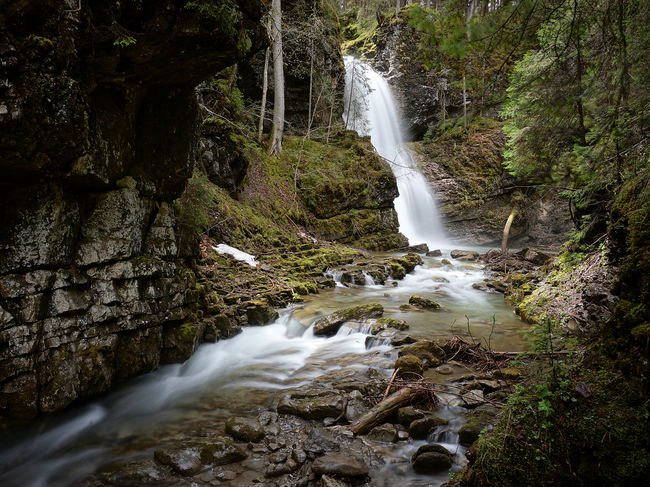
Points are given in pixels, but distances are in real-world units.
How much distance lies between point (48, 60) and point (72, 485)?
13.8 ft

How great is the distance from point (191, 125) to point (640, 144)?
675 cm

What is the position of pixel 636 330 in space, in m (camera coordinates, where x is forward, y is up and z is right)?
(2.51, -0.67, 2.40)

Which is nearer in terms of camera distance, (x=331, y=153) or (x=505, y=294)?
(x=505, y=294)

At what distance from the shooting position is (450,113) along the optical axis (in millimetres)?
26344

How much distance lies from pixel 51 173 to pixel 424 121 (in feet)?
88.4

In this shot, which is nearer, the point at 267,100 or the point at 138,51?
the point at 138,51

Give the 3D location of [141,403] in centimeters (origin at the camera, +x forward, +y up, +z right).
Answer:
(493, -235, -270)

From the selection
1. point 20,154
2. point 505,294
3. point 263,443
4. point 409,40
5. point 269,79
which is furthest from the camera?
point 409,40

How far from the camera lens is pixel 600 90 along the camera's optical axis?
17.1 ft

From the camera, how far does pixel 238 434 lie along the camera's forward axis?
406cm

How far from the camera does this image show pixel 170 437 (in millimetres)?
4198

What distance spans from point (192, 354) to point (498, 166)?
2364 centimetres

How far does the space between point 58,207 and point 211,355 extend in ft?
11.7

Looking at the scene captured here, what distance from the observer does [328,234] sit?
1616 centimetres

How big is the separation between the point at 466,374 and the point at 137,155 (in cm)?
610

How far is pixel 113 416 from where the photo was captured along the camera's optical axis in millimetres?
4607

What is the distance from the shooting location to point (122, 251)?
15.2 feet

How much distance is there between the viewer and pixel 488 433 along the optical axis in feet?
9.06

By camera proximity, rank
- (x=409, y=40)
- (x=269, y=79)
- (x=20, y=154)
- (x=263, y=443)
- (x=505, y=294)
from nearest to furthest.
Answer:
1. (x=20, y=154)
2. (x=263, y=443)
3. (x=505, y=294)
4. (x=269, y=79)
5. (x=409, y=40)

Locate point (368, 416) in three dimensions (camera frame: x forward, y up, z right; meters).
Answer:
(4.20, -2.20, 0.55)

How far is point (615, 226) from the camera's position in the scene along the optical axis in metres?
4.14

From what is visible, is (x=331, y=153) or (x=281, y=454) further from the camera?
(x=331, y=153)
